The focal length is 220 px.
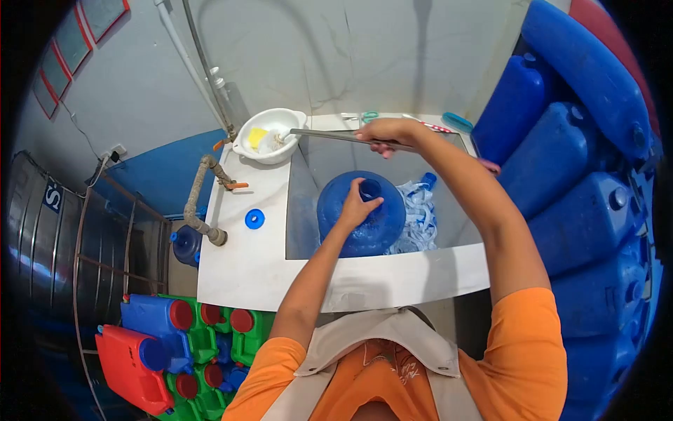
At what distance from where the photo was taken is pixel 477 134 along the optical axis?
599 millimetres

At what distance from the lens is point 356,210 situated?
0.486 metres

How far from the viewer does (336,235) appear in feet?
1.488

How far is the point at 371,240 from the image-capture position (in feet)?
1.842

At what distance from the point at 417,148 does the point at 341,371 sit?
1.142 feet

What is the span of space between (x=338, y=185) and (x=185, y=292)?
1581 millimetres

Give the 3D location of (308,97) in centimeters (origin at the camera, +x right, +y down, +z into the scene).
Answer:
(-10.9, -36.8, 63.4)

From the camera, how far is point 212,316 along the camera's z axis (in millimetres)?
765

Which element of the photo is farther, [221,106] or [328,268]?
[221,106]

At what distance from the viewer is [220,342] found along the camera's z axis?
87.6 cm

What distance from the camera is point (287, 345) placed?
243 millimetres

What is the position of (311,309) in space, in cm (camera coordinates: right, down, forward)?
(-5.3, 17.3, 34.7)

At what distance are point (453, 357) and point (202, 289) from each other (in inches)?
22.86

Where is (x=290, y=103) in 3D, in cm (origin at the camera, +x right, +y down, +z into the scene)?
(-17.1, -35.5, 64.3)

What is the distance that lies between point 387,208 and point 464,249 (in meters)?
0.247

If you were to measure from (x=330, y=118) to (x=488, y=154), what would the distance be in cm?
53.8

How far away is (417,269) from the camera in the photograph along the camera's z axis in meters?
0.499

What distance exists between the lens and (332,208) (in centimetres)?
58.2

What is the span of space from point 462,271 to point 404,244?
0.406 m
